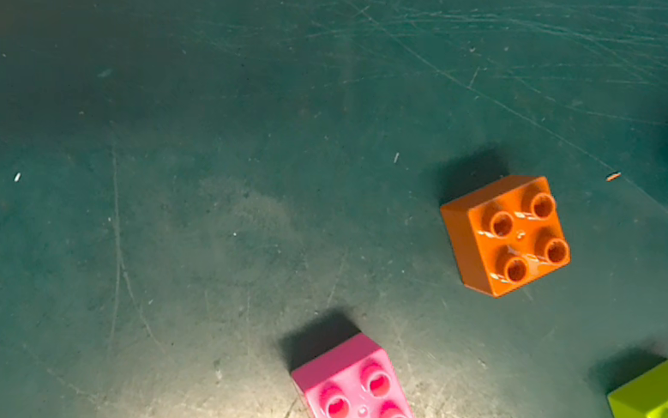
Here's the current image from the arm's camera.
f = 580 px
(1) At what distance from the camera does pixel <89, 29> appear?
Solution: 7.0 inches
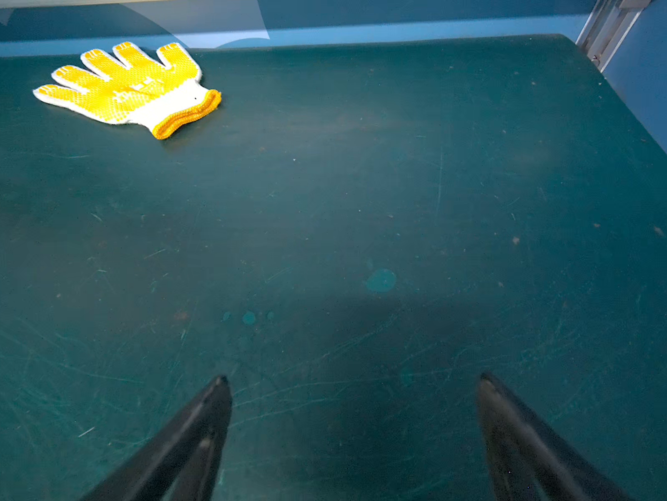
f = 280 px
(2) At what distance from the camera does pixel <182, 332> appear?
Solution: 7.1 inches
